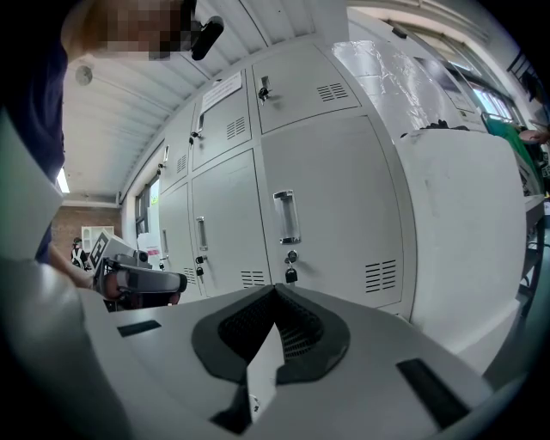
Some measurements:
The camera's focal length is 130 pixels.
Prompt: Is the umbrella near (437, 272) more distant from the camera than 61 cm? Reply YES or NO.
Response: not in view

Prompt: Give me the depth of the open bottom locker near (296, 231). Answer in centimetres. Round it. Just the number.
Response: not in this picture

